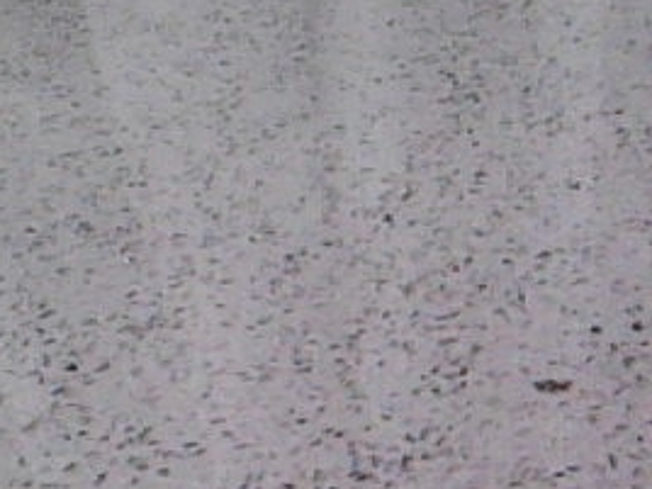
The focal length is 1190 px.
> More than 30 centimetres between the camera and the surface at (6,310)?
No
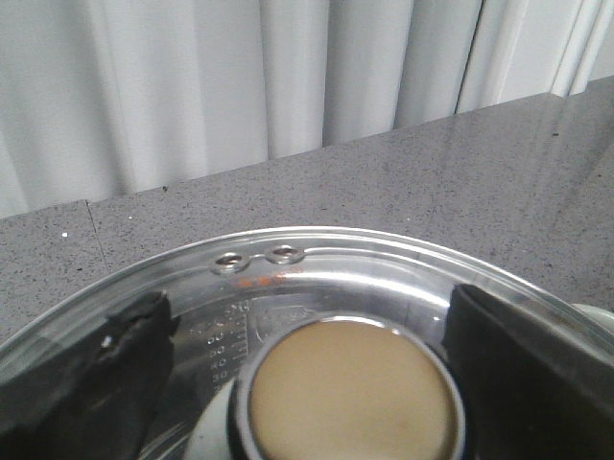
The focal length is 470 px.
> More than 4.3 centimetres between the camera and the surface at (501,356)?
Yes
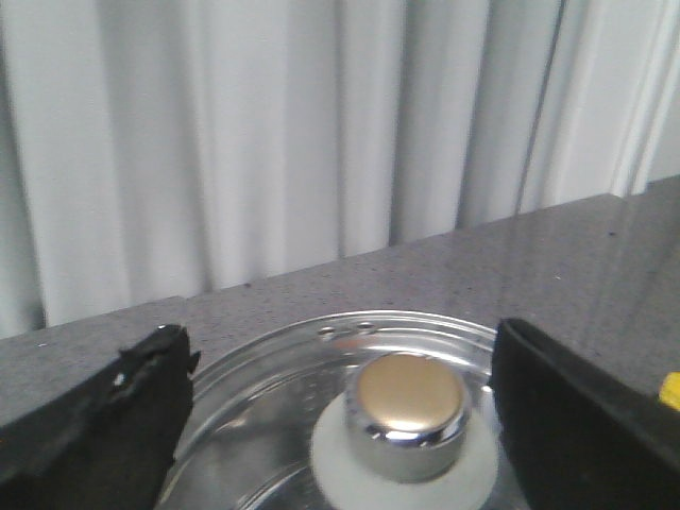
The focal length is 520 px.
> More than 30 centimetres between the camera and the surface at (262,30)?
Yes
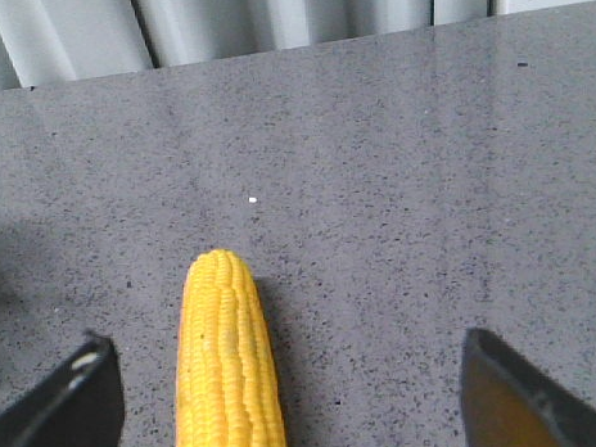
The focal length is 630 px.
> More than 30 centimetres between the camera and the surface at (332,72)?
Yes
